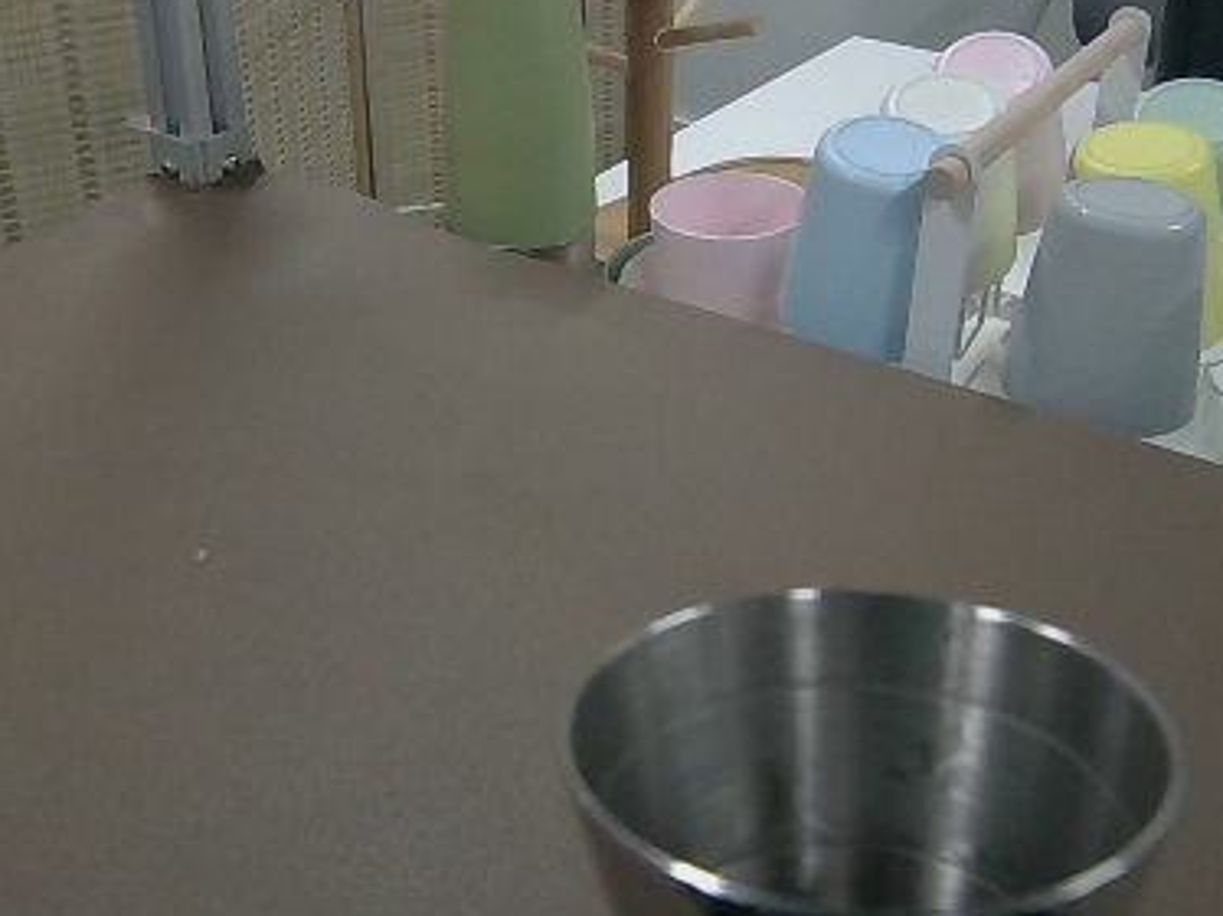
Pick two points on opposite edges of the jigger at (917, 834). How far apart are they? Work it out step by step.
Actual span: about 7.5 cm
Opposite edges: (586, 834), (1165, 834)
Span in the image = 1165 - 586 = 579 px
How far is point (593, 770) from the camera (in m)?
0.214
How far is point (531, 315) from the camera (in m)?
0.584
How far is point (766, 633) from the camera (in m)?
0.236
